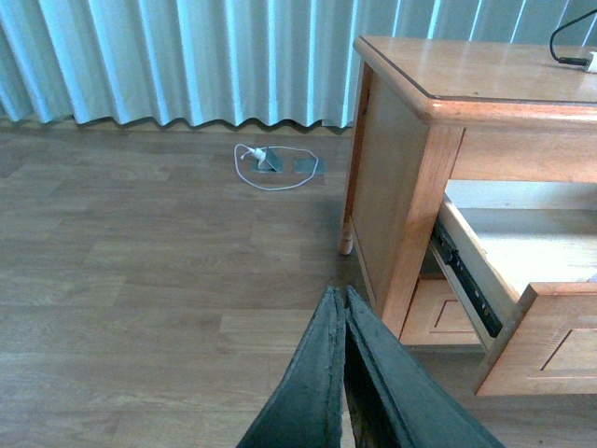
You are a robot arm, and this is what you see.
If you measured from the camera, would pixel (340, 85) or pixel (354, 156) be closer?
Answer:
pixel (354, 156)
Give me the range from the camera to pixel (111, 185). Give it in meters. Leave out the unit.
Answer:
1.23
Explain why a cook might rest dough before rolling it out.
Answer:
Resting lets the gluten relax, so the dough rolls out more easily without springing back.
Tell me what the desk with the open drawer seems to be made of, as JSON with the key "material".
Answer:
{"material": "wood"}
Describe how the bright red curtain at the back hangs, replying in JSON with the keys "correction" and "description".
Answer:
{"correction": "The curtain is pale blue, not bright red.", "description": "It hangs in vertical folds."}
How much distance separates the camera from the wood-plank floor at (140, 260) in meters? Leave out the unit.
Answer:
0.93
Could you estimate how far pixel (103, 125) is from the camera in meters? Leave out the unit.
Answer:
1.66
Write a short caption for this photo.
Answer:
Furniture and a loose cord in a room
